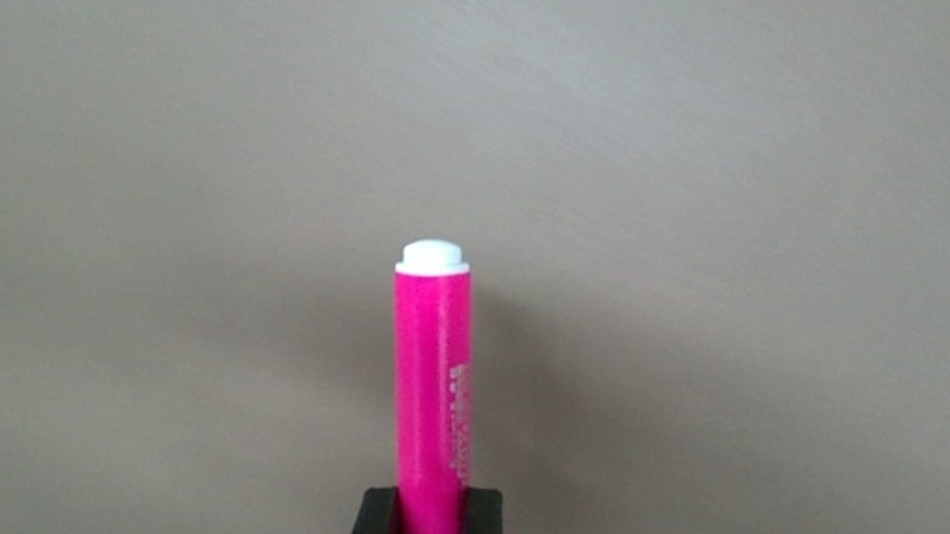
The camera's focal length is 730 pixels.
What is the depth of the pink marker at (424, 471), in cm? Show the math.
Real span ≈ 1.5 cm
Endpoints: (397, 471), (469, 471)
Span in the image = 469 - 397 = 72 px
Depth = focal length · real span / span in the image = 730 · 1.5 / 72 = 15.2 cm
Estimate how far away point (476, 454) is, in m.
0.26
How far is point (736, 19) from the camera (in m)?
0.23
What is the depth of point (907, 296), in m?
0.24
